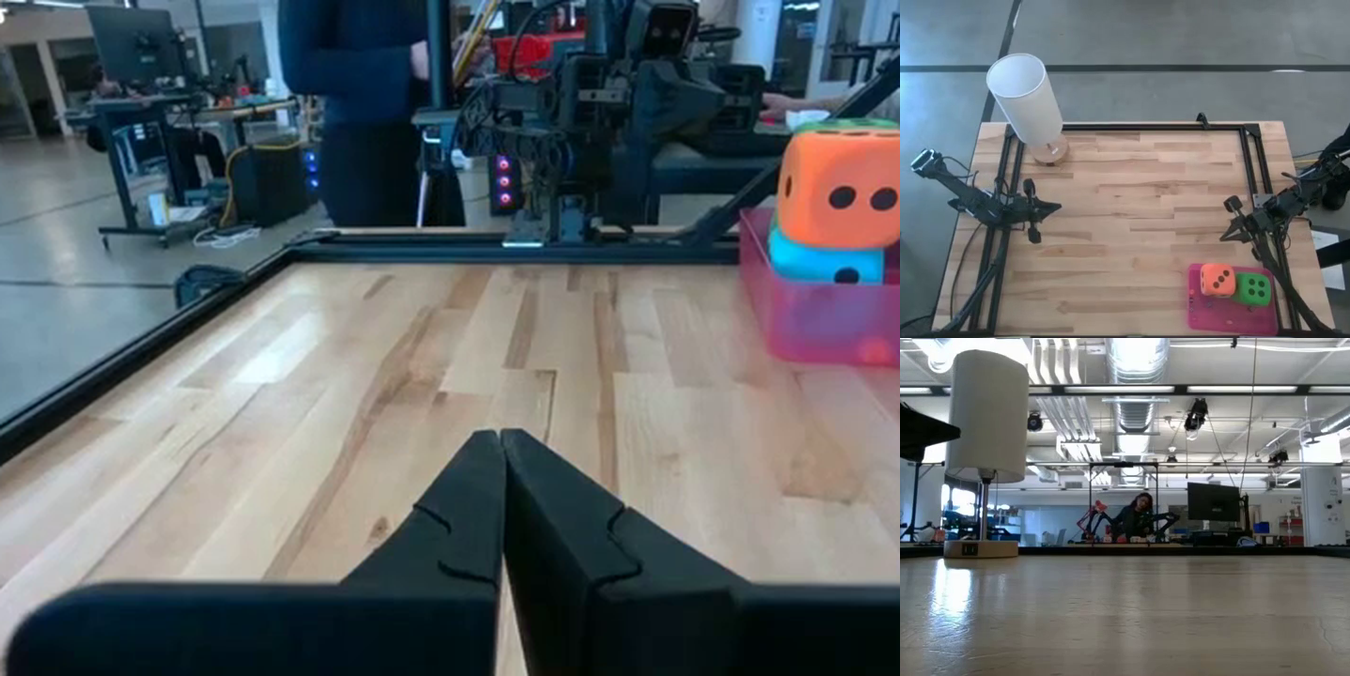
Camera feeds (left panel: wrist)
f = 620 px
how far away is the teal die located at (820, 263) from the camera in this shot
A rough figure will do. Tell me briefly. It's roughly 482 mm from the lens.
Report the point-to-point distance between the surface at (651, 323) and the teal die located at (820, 263). A rough figure will do. Tell me briefly. They're about 143 mm apart.
Is the surface at (763, 448) farther from the camera than the surface at (245, 46)? Return a boolean. false
Please determine how far apart the surface at (722, 147) and the surface at (763, 448) are. A rough figure will do. Tell me briefly. About 784 mm.
distance camera the surface at (651, 323)
A rough figure will do. Tell me briefly. Maybe 568 mm.
